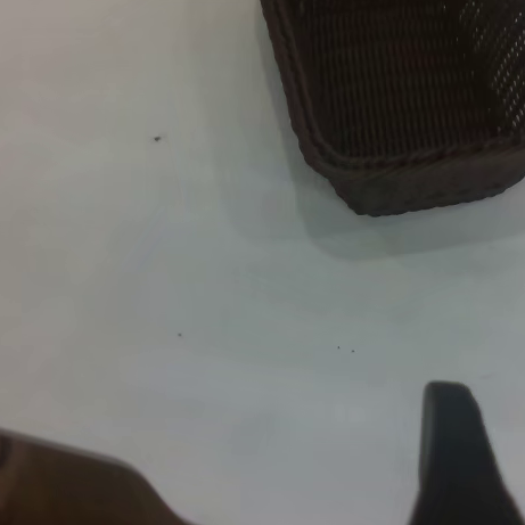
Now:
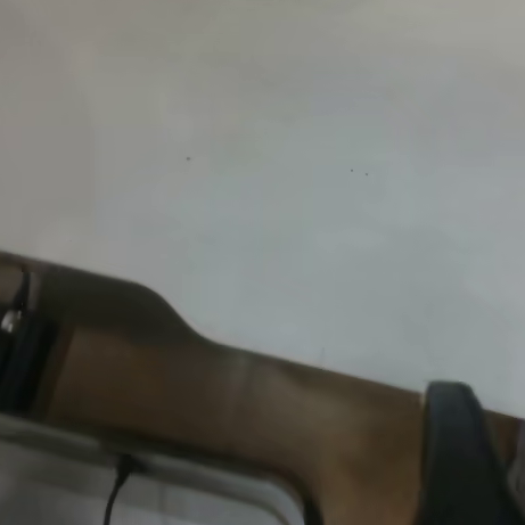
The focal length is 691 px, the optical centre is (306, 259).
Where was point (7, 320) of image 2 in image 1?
out of view
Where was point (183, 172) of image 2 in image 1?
[173, 350]
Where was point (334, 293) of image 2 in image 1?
[320, 472]
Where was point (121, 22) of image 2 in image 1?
[127, 220]
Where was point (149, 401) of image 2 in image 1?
out of view
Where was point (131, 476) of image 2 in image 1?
out of view
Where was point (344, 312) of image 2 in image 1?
[330, 493]
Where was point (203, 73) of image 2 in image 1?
[199, 263]
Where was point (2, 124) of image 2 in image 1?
[2, 305]
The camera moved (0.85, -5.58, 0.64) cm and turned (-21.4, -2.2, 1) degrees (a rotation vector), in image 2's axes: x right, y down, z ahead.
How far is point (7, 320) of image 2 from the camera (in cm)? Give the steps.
Same point in image 1: out of view, so can't triangulate
Depth ~ 125.4 cm
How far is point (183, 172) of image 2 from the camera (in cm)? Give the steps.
Same point in image 1: (173, 350)
Lens distortion: small
Without the rotation = (173, 350) rotated by (21.4, 2.2, -1) degrees = (197, 90)
Parallax in y = 90 - 172 = -82 px
Pixels from centre = 90 - 259 = -169 px
Depth = (focal length * move down - pixels from centre * move ahead) / parallax = (691 * (-5.58) - (-169) * 0.64) / (-82) = (-3855.78 - (-108.16)) / (-82) = -3747.62 / (-82) = 45.7 cm
